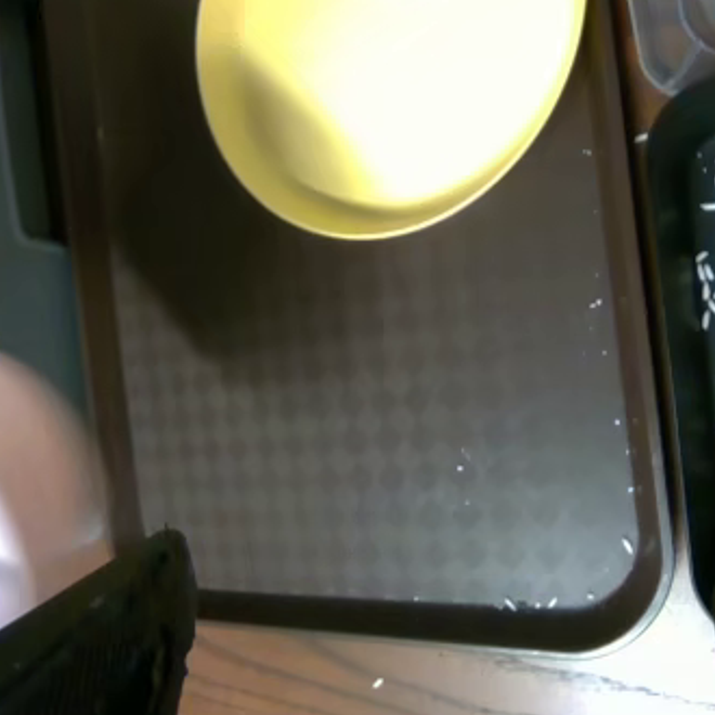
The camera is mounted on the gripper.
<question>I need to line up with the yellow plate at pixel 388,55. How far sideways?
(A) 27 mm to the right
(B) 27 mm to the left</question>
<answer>(B)</answer>
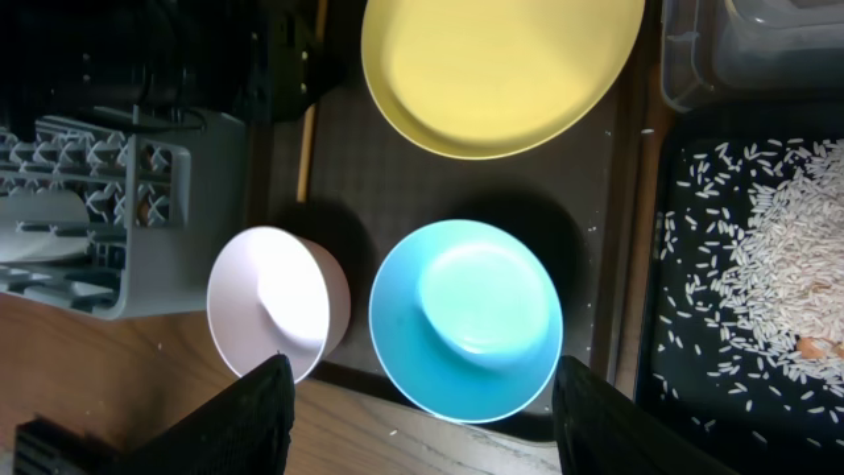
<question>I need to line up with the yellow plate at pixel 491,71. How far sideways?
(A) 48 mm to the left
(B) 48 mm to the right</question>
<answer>(B)</answer>
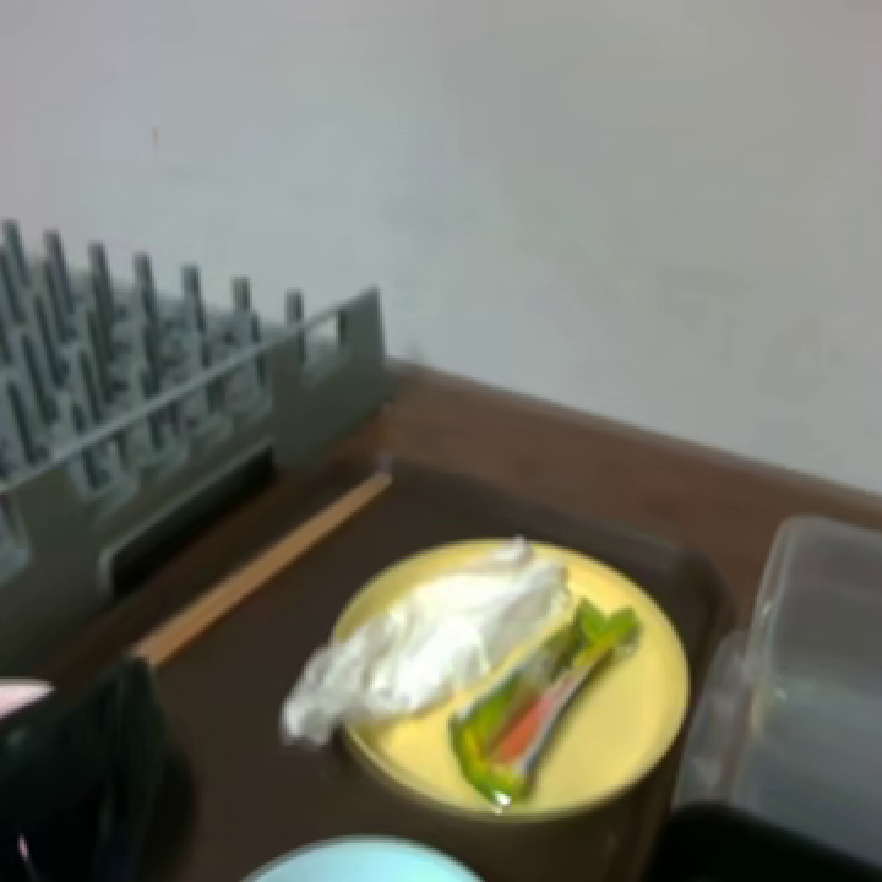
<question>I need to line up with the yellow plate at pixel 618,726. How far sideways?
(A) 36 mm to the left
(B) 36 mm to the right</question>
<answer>(B)</answer>
